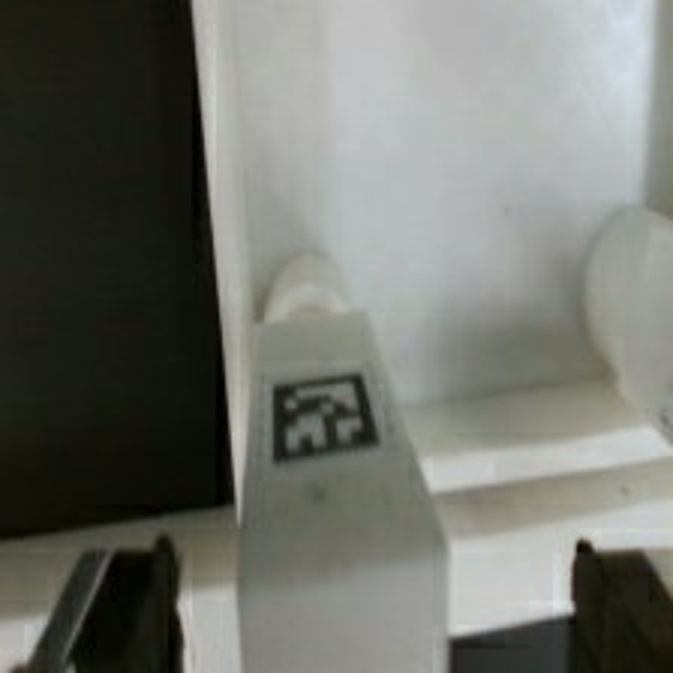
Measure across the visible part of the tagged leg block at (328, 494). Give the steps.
Physical size ≈ 3.2 cm
Opposite edges: (244, 494), (428, 494)
Size in the image = 428 - 244 = 184 px
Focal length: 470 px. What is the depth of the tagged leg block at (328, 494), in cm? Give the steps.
Distance from the camera = focal length · physical size / size in the image = 470 · 3.2 / 184 = 8.2 cm
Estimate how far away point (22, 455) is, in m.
0.17
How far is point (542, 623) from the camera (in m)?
0.20
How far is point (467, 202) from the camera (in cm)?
16.7
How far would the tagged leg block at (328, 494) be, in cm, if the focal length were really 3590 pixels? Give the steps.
Distance from the camera = focal length · physical size / size in the image = 3590 · 3.2 / 184 = 62.4 cm
